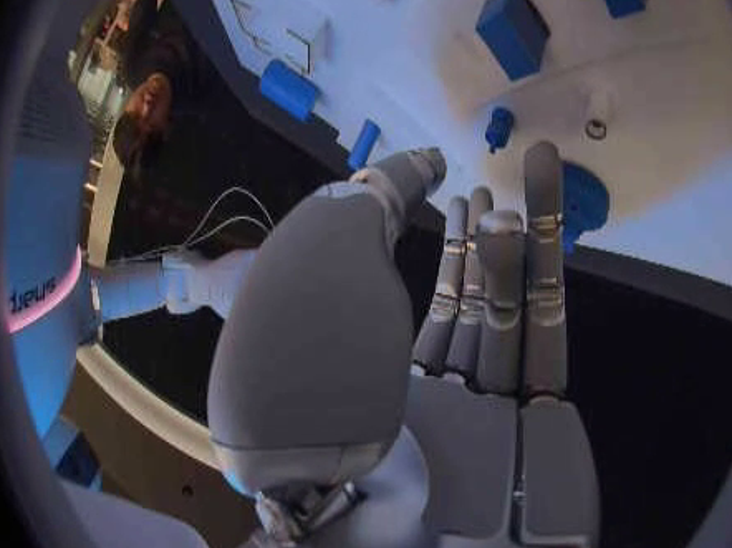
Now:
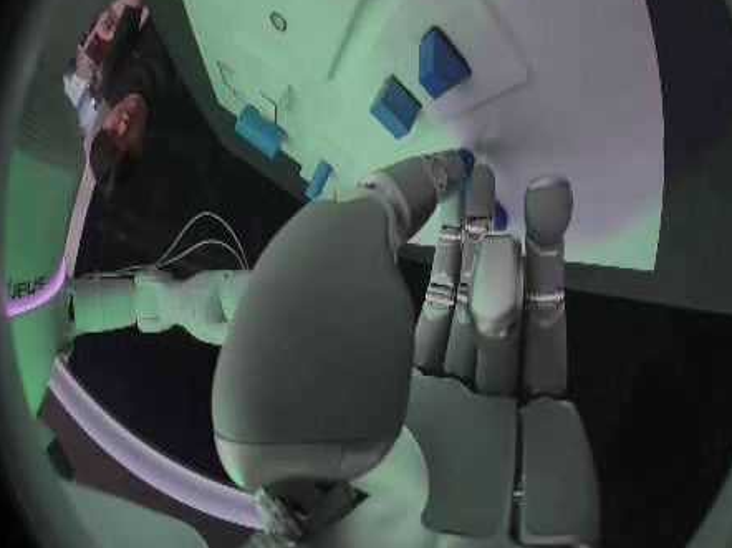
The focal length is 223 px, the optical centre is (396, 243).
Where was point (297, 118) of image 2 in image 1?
[336, 68]
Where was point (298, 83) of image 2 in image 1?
[341, 14]
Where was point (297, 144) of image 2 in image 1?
[334, 104]
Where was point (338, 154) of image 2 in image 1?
[390, 113]
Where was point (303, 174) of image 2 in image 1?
[342, 141]
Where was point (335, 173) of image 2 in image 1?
[384, 136]
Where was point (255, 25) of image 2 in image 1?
out of view
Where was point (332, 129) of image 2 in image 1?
[385, 78]
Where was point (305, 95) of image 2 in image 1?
[350, 29]
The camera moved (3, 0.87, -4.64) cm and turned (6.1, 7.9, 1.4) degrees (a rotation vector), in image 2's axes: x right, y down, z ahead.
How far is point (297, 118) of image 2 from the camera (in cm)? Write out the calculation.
In image 1: (336, 68)
Lens distortion: too large to triangulate
Depth by eye ≈ 20.0 cm
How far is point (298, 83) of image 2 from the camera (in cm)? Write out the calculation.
In image 1: (341, 14)
Lens distortion: too large to triangulate
Depth by eye ≈ 14.9 cm
